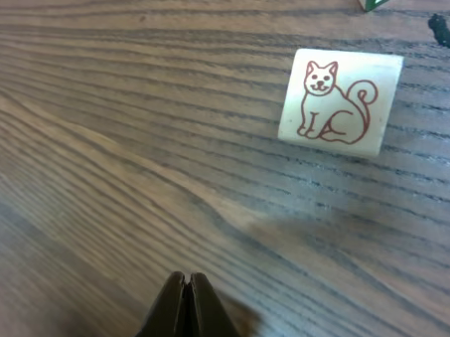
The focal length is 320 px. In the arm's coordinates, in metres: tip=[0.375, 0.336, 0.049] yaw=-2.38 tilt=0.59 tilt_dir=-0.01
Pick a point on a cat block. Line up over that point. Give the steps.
Cat block: pixel (341, 100)
Going straight down, the gripper lands at: (239, 247)
Offset right in the image ≈ 0.040 m
Offset up in the image ≈ 0.057 m
Image right, in the arm's axes = (cos(yaw), sin(yaw)) = (cos(-2.38), sin(-2.38)) = (-0.724, -0.690)
Image up, in the arm's axes = (-sin(yaw), cos(yaw)) = (0.690, -0.724)
Move = offset right × image right + offset up × image up = 0.040 × (-0.724, -0.690) + 0.057 × (0.690, -0.724) = (0.010, -0.069) m
Target = tip + move = (0.375, 0.336) + (0.010, -0.069) = (0.385, 0.267) m
Distance to move = √(0.010² + (-0.069)²) = 0.070 m
Lined up before moving (within 0.02 m)? 0.070 ≥ 0.02, so no
